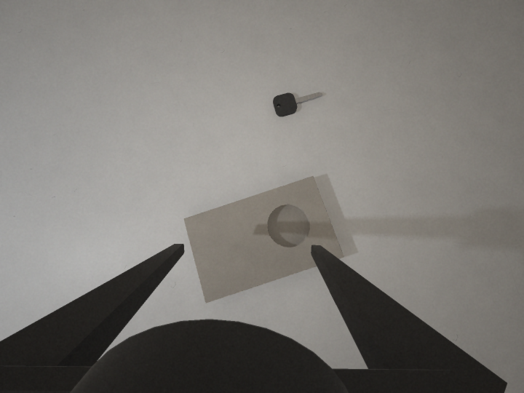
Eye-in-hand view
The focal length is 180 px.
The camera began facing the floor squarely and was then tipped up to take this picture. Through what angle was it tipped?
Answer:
8°
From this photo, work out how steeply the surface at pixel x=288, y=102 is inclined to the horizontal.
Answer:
0°
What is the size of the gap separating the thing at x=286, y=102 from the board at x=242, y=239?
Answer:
0.074 m
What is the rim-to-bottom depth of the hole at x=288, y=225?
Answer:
0.007 m
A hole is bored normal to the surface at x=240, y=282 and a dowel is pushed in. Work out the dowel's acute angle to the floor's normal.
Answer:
0°
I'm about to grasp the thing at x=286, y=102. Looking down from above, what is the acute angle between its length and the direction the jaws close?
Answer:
15°
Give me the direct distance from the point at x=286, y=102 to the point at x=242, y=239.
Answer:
0.151 m
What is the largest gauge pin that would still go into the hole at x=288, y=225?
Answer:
0.040 m
